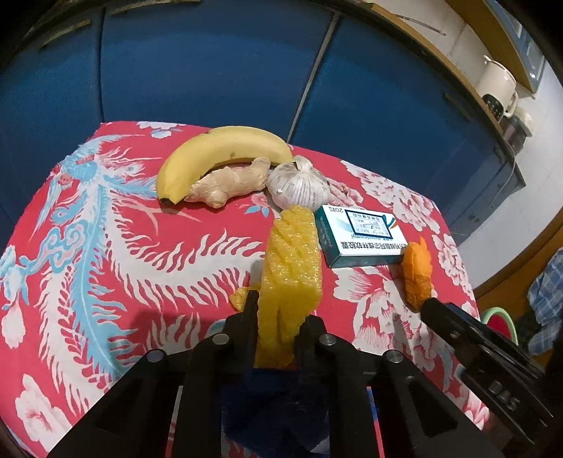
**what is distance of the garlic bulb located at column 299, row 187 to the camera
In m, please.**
approx. 0.167 m

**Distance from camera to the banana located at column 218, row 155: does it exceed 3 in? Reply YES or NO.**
YES

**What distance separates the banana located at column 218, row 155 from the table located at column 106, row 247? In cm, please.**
approx. 12.5 cm

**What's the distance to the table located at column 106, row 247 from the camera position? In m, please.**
approx. 0.124 m

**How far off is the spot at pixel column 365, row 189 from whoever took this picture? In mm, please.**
approx. 256 mm

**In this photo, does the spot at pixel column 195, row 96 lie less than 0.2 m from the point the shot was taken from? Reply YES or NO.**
NO

